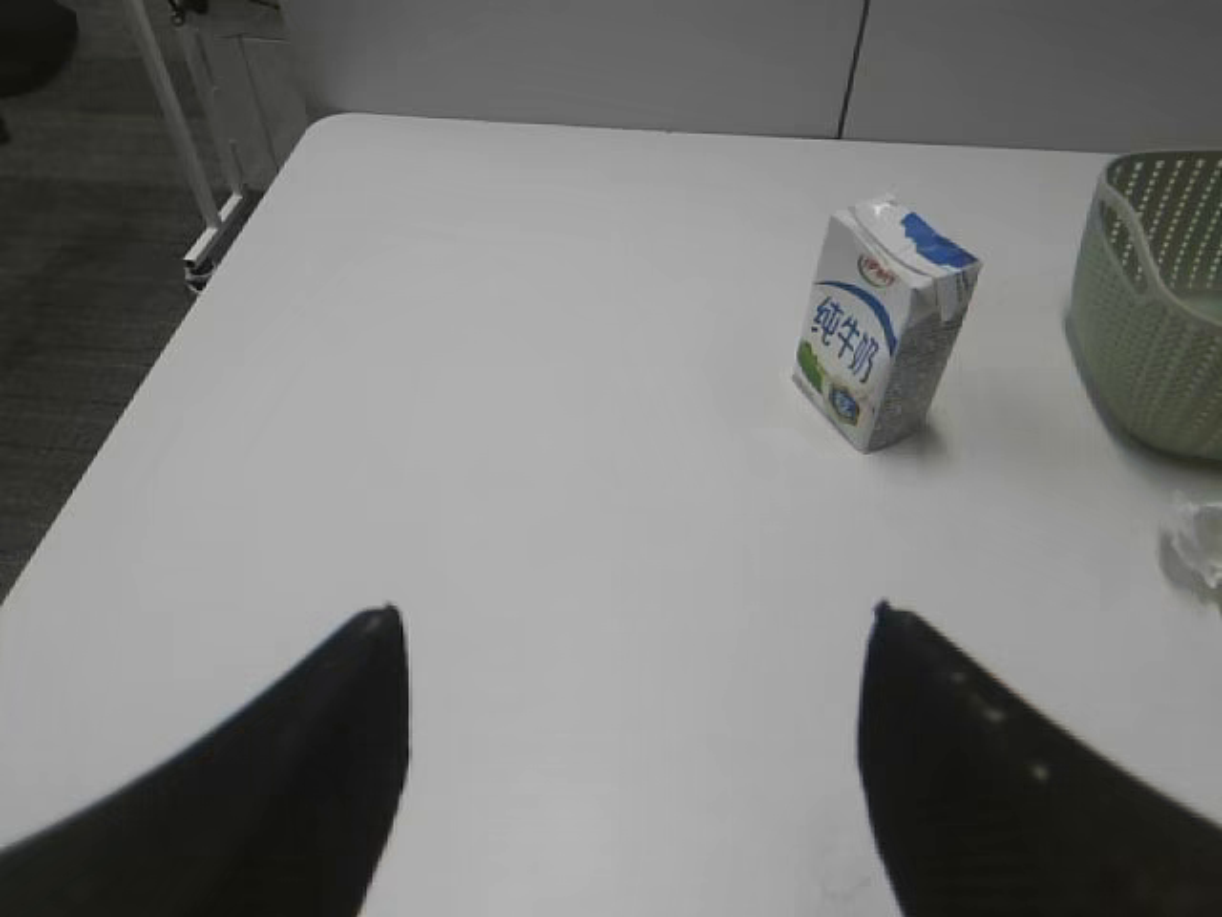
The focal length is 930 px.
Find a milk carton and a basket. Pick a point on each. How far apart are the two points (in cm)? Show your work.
Milk carton: at (879, 325), depth ≈ 43.6 cm
Basket: at (1150, 308), depth ≈ 43.4 cm
Offset in the image plane ≈ 12.4 cm
Depth offset = 43.6 − 43.4 = 0.2 cm
Straight-line distance = √(offset in the image plane² + depth offset²) = √(12.4² + 0.2²) = 12.4 cm
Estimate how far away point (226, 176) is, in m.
2.31
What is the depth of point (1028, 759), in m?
0.08
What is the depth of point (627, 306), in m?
0.57
